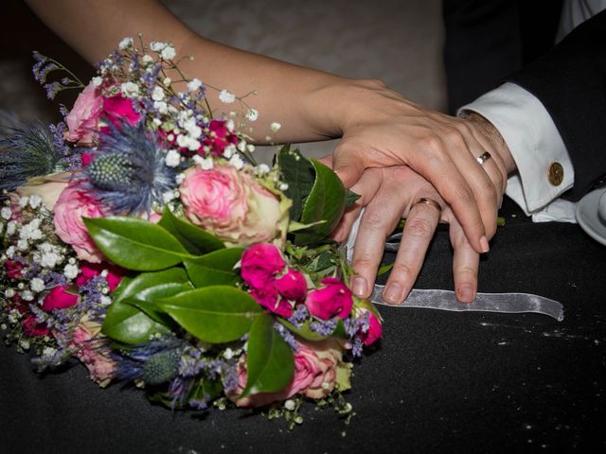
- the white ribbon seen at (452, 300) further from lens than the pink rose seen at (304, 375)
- Yes.
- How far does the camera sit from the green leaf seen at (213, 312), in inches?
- 20.2 inches.
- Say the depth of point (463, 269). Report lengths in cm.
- 66.7 centimeters.
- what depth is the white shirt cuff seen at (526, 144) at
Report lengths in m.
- 0.725 meters.
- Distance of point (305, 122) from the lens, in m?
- 0.768 meters.
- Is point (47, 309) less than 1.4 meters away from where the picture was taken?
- Yes.
